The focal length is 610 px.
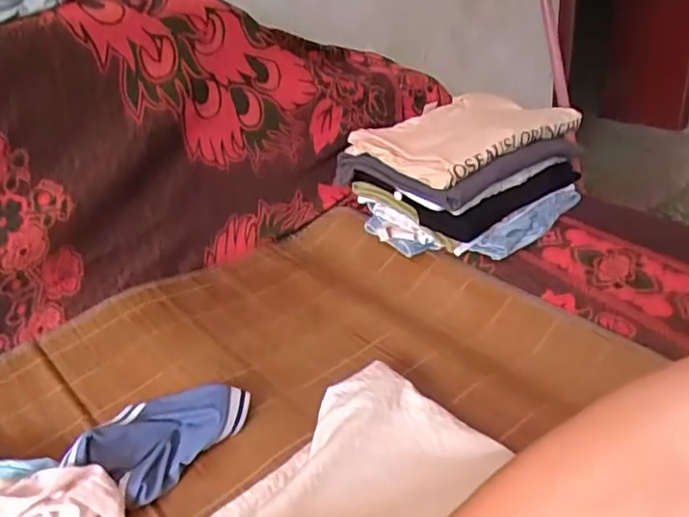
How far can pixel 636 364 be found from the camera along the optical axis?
64.8 centimetres

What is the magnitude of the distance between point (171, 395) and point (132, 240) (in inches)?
10.47

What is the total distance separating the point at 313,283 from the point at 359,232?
0.136 m

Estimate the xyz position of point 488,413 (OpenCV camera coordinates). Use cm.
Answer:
(14.4, 15.5, 61.2)

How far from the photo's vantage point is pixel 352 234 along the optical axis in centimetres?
93.6

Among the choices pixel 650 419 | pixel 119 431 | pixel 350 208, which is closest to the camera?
pixel 650 419

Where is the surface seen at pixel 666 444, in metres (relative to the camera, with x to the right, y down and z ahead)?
(0.125, 0.072, 0.236)

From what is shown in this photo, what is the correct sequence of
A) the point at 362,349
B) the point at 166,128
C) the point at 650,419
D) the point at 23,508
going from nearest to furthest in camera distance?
the point at 650,419 < the point at 23,508 < the point at 362,349 < the point at 166,128

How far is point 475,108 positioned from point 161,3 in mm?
471

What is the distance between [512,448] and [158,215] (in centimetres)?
53.1

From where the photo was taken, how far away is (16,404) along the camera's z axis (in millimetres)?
659

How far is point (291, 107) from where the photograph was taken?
3.035 feet

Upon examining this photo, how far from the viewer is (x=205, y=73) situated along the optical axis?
829mm

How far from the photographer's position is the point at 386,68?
1097 mm

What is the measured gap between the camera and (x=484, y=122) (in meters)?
0.880

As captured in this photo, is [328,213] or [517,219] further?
[328,213]

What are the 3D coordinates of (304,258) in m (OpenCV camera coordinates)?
(-0.060, -0.001, 0.906)

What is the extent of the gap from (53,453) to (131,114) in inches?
16.28

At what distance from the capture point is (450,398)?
0.620 meters

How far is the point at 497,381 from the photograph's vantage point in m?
0.648

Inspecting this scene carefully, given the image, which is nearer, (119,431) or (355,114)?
(119,431)

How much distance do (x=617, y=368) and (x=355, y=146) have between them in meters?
0.467

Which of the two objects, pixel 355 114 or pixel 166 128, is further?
pixel 355 114
